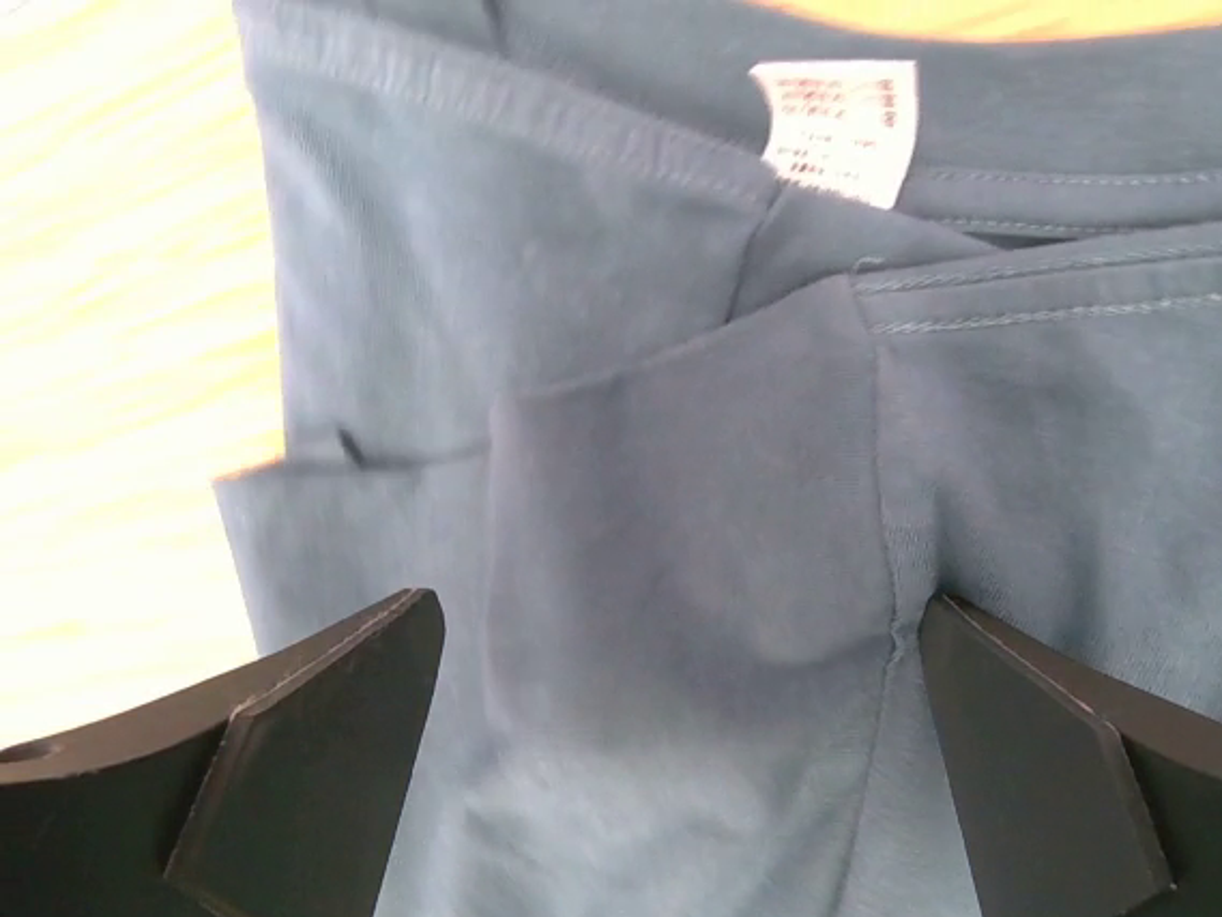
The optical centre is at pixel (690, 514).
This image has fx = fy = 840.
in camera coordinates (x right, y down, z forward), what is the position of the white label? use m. [0.025, -0.062, 0.138]
